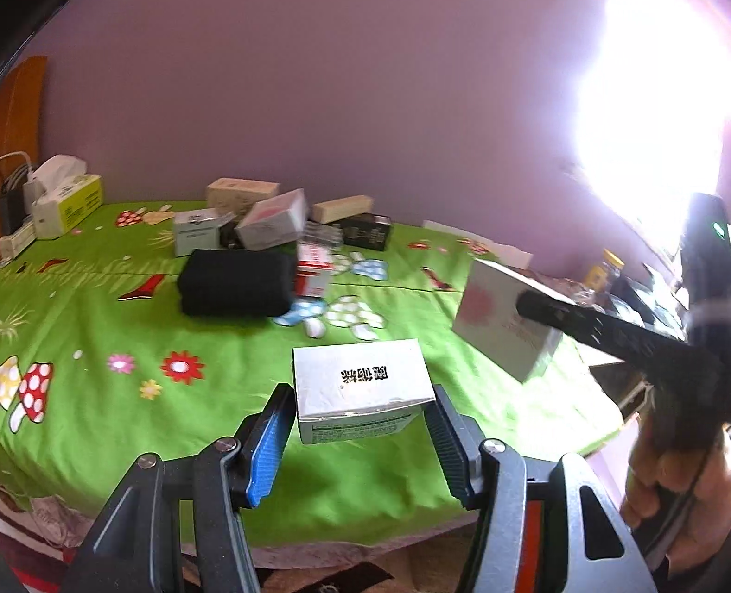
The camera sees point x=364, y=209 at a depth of 15 inches.
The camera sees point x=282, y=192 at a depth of 17 inches.
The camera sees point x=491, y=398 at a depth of 9 inches.
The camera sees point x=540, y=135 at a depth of 17 inches.
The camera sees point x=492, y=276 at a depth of 8 inches.
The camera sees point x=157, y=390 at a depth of 6 inches.
